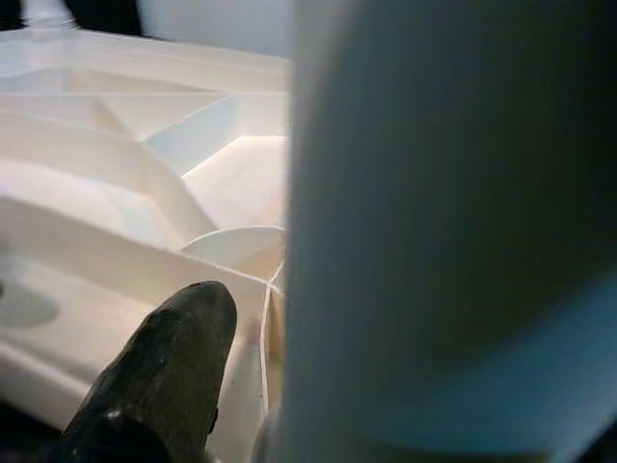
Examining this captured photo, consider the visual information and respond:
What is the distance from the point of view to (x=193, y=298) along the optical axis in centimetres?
8.3

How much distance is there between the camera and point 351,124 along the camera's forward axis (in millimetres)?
96

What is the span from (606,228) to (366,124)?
52 mm

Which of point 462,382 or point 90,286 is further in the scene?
point 90,286

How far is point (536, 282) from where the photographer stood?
0.065 metres

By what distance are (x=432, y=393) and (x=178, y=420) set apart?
4.4cm

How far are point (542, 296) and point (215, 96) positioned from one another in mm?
192

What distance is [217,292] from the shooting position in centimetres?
9.4

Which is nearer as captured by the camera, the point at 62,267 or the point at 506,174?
the point at 506,174

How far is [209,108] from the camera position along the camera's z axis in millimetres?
199

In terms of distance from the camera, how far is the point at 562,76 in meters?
0.062

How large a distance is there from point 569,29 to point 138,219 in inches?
5.80

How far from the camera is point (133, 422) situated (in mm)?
55

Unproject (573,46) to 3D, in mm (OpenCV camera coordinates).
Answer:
(42, -29, 62)

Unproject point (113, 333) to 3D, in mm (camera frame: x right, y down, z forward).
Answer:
(-60, 32, 117)

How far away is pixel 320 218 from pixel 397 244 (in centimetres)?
2.0

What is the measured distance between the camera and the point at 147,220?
0.510 ft

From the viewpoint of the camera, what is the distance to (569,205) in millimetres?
63

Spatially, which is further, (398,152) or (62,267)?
(62,267)

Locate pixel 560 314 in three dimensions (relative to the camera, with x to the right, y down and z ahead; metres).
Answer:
(0.042, 0.015, 0.065)
